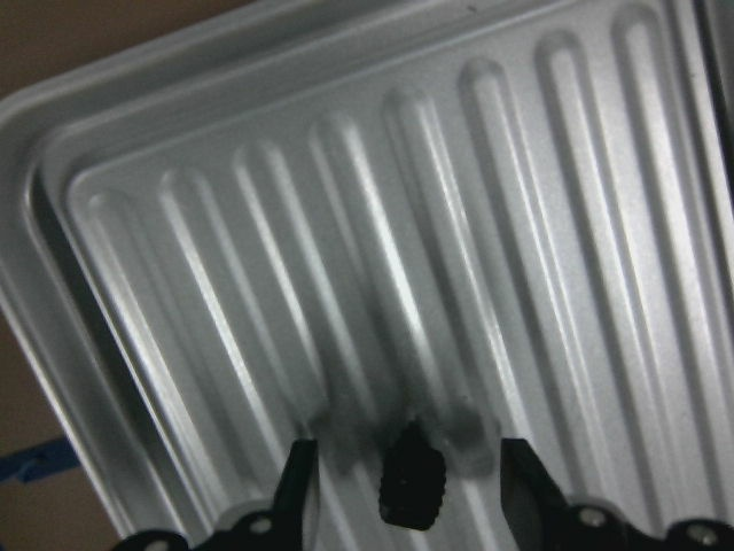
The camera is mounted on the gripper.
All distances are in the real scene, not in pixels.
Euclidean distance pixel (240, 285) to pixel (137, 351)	0.03m
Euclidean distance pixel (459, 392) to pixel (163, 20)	0.13m
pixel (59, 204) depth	0.14m
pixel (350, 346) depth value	0.15m
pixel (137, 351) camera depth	0.15m
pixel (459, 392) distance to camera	0.15m
